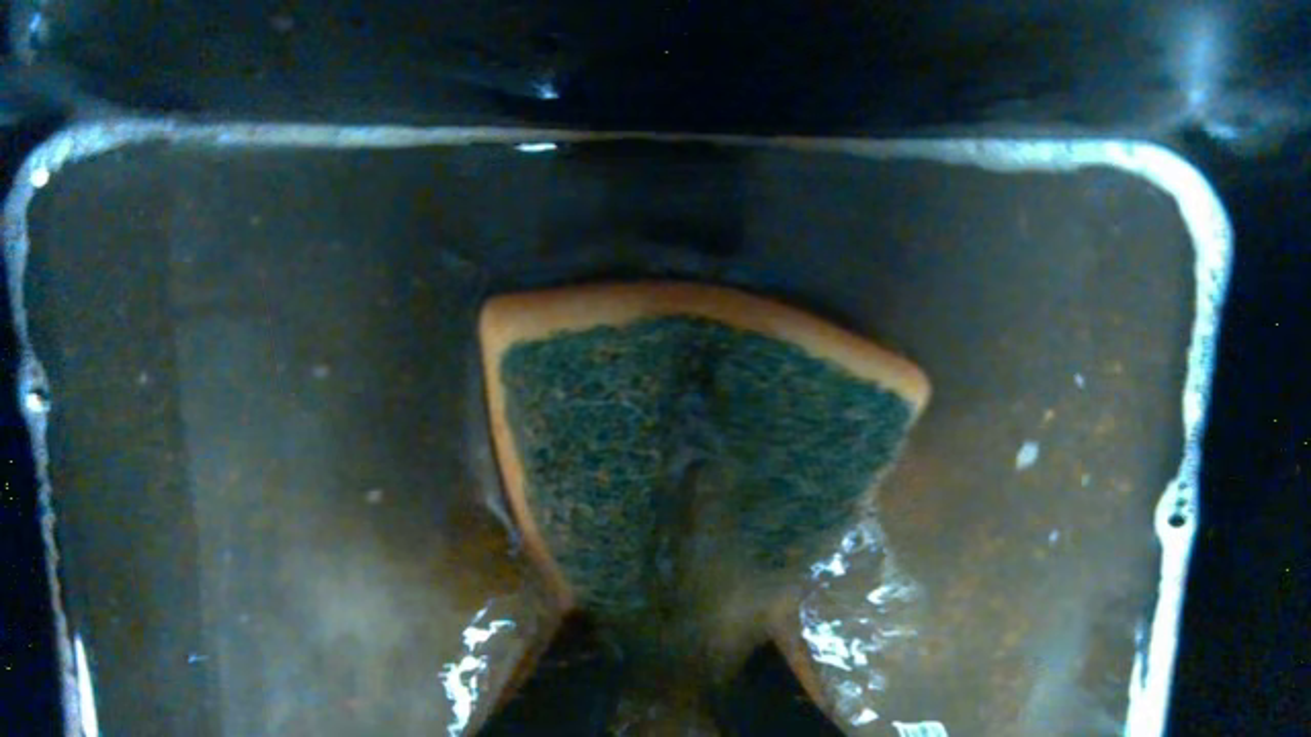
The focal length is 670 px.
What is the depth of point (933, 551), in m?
0.10
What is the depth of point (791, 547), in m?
0.08
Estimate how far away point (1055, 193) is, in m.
0.10
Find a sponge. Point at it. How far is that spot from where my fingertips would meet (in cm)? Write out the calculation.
Where the fingertips would meet: at (654, 605), depth ~ 9.5 cm
Sponge: at (703, 418), depth ~ 8.1 cm
Ahead = object depth - fingertip depth = 8.1 - 9.5 = -1.4 cm
Right of the fingertips ~ 0.6 cm
Down from the fingertips ~ -2.8 cm
Total distance = sqrt(ahead**2 + right**2 + down**2) = sqrt((-1.4)**2 + 0.6**2 + (-2.8)**2) = 3.2 cm
